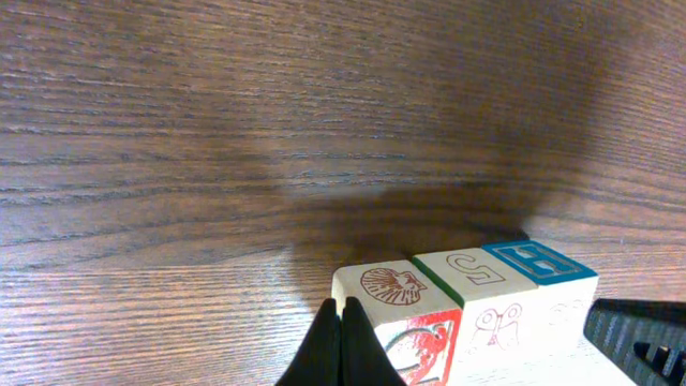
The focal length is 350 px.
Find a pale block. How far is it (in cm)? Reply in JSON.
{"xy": [413, 312], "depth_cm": 9.5}
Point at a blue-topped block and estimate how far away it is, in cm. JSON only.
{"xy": [539, 263], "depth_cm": 12.5}
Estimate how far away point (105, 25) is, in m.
0.08
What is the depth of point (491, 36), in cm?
11.3
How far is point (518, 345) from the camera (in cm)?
11.3
